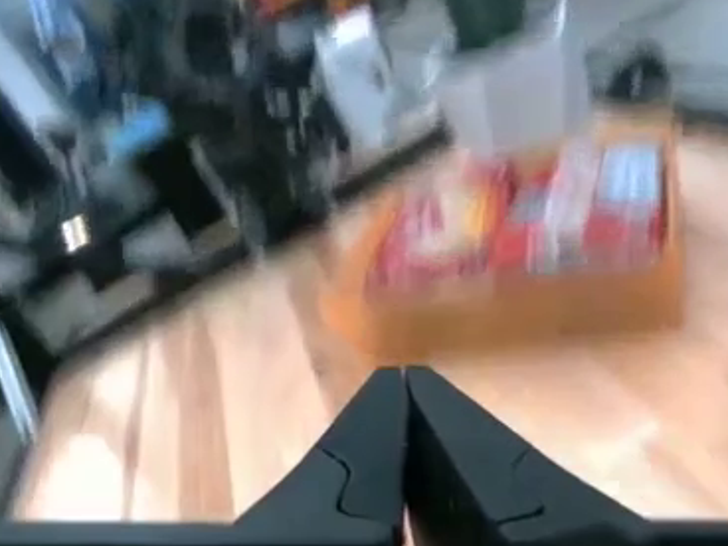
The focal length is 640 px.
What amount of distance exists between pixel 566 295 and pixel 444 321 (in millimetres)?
89

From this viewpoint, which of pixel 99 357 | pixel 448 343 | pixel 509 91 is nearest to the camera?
pixel 448 343

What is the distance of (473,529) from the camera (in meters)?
0.065

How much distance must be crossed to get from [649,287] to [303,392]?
31.6cm

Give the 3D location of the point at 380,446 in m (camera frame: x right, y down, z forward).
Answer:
(0.002, 0.020, 0.075)

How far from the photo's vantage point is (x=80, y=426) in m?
0.751

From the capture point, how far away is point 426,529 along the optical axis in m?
0.086

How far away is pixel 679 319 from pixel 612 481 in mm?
144

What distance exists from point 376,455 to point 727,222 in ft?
1.784

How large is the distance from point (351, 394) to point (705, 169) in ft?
1.283

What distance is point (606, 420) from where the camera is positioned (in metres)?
0.407

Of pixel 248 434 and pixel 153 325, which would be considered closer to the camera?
pixel 248 434

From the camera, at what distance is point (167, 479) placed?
0.571 meters

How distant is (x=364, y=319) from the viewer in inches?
19.64

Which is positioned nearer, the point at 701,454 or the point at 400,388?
the point at 400,388

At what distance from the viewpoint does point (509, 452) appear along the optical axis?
7.4cm

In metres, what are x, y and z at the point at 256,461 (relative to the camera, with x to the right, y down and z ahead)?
(-0.091, 0.159, 0.533)

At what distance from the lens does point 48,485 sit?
2.171ft

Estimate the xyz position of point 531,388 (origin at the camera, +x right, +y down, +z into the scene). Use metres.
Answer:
(0.119, 0.082, 0.462)

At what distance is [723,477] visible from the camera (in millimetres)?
339

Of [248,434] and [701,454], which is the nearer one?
[701,454]

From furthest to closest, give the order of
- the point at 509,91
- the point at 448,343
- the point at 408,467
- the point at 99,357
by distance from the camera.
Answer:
the point at 99,357 > the point at 509,91 > the point at 448,343 > the point at 408,467
